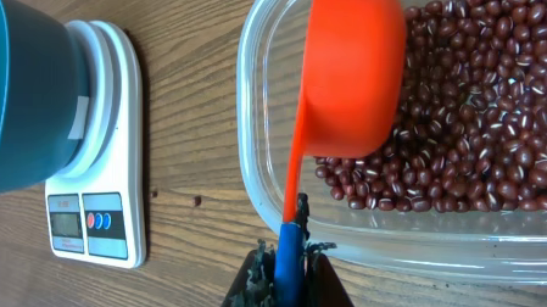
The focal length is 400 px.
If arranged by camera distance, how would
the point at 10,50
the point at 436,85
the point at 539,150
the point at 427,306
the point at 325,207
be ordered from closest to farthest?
the point at 539,150
the point at 436,85
the point at 427,306
the point at 325,207
the point at 10,50

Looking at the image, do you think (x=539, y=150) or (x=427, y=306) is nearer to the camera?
(x=539, y=150)

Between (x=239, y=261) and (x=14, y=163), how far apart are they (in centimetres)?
17.6

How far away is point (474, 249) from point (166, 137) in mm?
264

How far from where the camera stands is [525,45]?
0.461 feet

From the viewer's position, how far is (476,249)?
112 millimetres

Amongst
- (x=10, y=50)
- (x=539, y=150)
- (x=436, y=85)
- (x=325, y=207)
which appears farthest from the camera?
(x=10, y=50)

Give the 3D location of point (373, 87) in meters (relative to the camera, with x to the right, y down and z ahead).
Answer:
(0.030, -0.020, 0.114)

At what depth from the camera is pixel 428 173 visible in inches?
6.23

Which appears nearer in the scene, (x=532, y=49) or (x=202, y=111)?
(x=532, y=49)

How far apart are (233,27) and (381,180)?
0.171 metres

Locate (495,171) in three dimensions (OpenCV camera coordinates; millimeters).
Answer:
(84, 7, 144)

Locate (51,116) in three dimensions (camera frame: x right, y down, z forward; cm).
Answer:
(-16.2, -2.8, 29.9)

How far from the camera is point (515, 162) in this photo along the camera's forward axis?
13.9 centimetres

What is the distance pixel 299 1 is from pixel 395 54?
0.063 m

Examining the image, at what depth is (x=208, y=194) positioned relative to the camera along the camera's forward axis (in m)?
0.293

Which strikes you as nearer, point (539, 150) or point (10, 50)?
point (539, 150)

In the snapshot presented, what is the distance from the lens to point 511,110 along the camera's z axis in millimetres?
142

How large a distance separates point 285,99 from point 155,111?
0.194 meters

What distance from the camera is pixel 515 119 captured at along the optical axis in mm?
140

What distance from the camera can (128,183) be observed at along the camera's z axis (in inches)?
12.85

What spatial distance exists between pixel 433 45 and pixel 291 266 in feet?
0.415

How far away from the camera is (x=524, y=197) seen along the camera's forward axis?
0.445 ft
